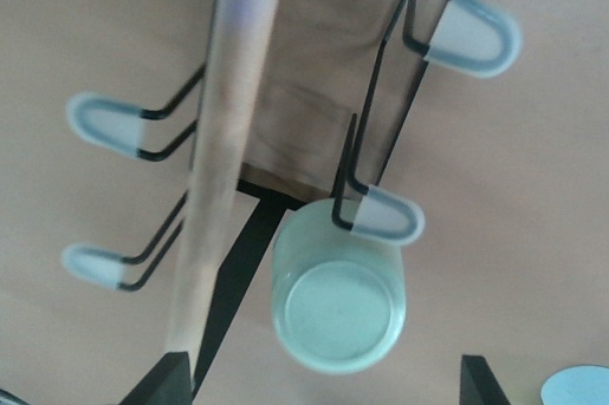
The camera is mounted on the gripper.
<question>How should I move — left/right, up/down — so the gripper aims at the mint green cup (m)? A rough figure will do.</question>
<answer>0.00 m to the right, then 0.01 m up</answer>
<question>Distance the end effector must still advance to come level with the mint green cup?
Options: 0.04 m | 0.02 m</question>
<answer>0.04 m</answer>
